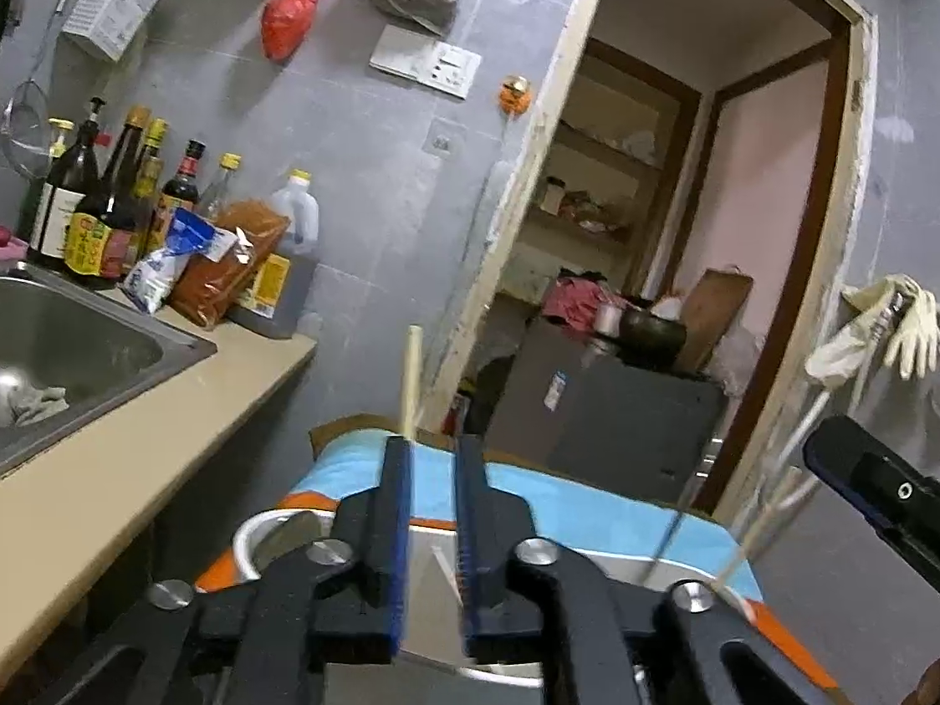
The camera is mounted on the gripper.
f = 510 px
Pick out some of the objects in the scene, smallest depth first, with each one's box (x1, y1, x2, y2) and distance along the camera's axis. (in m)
- blue white plastic packet: [123, 208, 217, 314], 0.636 m
- brown seasoning bag: [168, 200, 289, 329], 0.680 m
- white plastic jug: [268, 170, 319, 257], 0.747 m
- red plastic bag: [541, 276, 611, 332], 1.857 m

